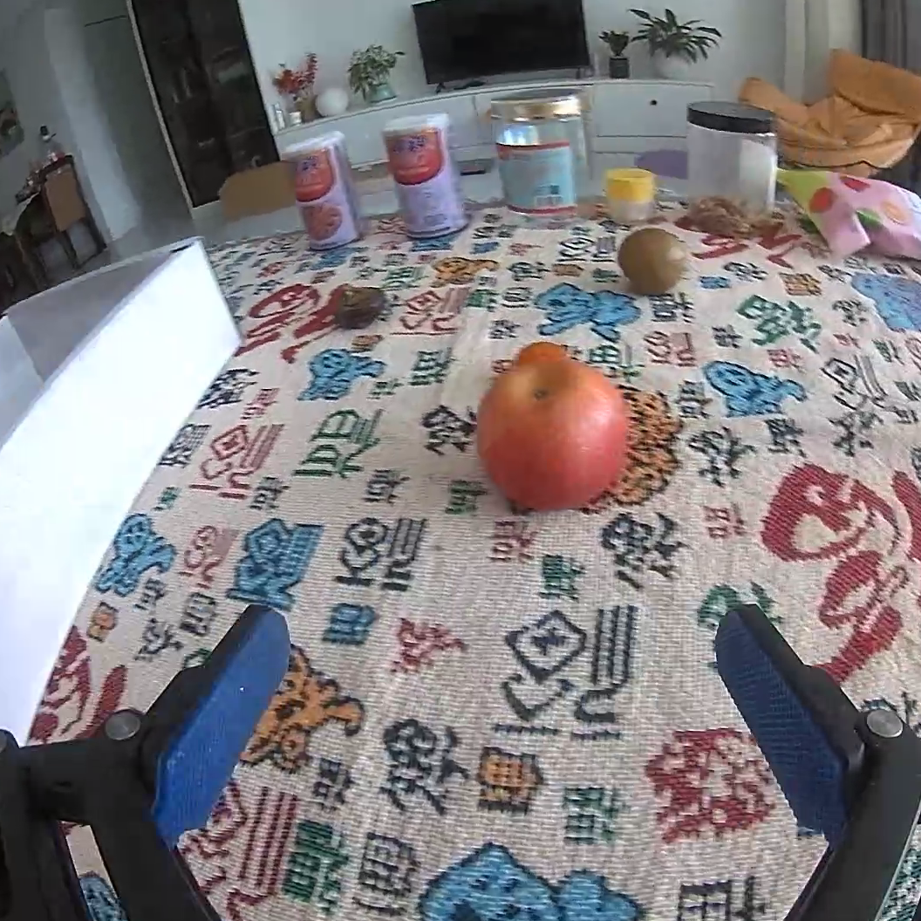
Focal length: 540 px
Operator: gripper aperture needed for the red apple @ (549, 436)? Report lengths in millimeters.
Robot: 69 mm
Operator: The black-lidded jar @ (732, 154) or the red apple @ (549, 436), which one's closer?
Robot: the red apple
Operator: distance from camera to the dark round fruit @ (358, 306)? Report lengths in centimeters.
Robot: 37.3 cm
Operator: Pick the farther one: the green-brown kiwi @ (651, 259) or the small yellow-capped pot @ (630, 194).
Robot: the small yellow-capped pot
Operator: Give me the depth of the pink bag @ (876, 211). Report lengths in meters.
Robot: 0.357 m
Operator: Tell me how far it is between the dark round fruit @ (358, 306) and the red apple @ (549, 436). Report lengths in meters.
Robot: 0.229 m
